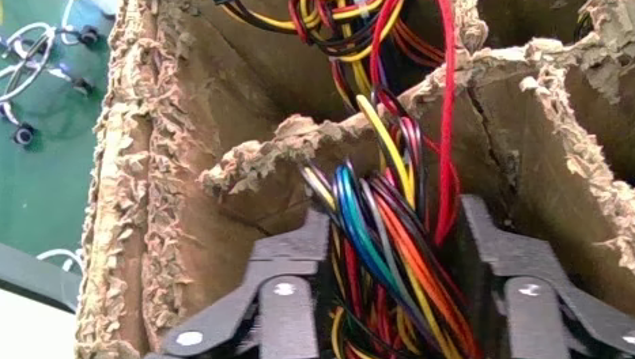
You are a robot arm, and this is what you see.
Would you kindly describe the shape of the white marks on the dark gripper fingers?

They are small and roughly round or oval.

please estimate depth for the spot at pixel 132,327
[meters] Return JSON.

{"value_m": 0.133}

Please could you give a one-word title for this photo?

Wiring

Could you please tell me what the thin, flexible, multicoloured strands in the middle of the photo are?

They are a bundle of electrical wires.

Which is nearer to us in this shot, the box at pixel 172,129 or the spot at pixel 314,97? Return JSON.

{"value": "box at pixel 172,129"}

